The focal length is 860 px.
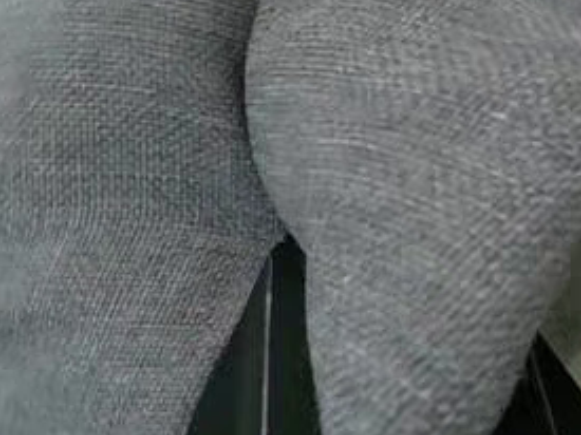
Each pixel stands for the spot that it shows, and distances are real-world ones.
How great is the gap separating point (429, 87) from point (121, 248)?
42 millimetres

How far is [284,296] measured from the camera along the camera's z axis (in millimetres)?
75

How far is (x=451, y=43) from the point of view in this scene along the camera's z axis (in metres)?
0.077

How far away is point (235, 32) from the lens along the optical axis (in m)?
0.099

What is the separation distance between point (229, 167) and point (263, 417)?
3.8cm

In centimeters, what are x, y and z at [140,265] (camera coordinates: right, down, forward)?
(-1.7, 0.5, 9.7)

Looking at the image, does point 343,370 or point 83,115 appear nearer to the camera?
point 343,370

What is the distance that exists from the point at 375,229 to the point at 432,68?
0.016m

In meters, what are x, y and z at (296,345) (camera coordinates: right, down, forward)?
(0.001, 0.010, 0.071)

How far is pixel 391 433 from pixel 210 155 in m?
0.045

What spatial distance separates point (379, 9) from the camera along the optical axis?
84mm

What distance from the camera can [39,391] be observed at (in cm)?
10.1

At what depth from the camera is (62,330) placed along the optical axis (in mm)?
99

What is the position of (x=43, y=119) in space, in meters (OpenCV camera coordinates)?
(-0.029, -0.011, 0.100)

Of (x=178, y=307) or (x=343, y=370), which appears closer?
(x=343, y=370)

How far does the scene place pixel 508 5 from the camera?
3.13 inches

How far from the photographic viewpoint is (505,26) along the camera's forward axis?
77 mm

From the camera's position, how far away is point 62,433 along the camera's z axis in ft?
0.325

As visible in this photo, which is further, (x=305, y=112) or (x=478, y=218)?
(x=305, y=112)

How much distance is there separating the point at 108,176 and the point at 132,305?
0.048 ft
